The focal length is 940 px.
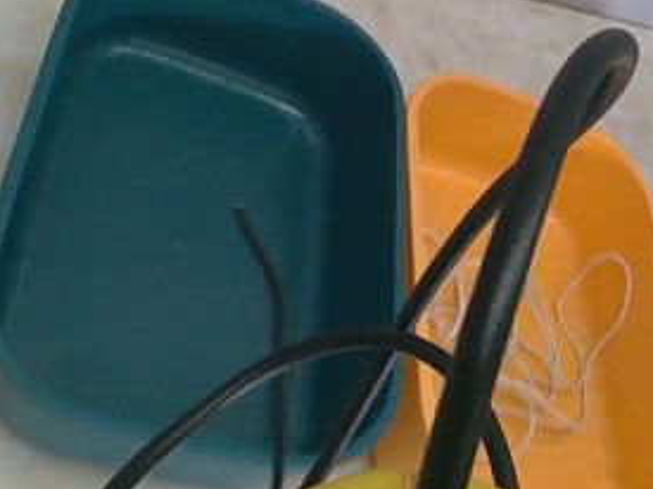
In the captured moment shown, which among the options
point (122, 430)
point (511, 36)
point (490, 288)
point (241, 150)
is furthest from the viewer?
point (511, 36)

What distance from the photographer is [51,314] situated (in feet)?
1.282

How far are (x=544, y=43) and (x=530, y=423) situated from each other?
1.041ft

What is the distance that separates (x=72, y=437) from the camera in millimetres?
328

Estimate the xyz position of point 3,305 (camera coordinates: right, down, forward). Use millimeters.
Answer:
(-126, 23, 378)

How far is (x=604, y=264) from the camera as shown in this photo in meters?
0.531

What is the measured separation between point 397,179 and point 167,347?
126 mm

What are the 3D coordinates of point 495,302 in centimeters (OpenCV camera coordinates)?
(1.2, 0.4, 6.3)

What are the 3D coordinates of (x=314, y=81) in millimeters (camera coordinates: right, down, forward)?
(-6, -87, 494)

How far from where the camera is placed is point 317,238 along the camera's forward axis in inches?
18.52

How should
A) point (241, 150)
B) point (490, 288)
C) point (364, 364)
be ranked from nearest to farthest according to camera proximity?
point (490, 288) → point (364, 364) → point (241, 150)

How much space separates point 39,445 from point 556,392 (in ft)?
0.874

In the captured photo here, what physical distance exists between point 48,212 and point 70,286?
0.036m

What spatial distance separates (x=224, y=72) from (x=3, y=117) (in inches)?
4.61

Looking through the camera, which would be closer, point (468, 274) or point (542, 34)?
point (468, 274)

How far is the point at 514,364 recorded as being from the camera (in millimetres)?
489

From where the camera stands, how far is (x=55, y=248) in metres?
0.406

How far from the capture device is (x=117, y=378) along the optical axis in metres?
0.390

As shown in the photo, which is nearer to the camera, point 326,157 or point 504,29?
point 326,157

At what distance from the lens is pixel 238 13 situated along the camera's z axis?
18.47 inches

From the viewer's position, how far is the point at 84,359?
0.388 m

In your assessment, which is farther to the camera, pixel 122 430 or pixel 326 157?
pixel 326 157

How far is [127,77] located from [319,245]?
0.127m
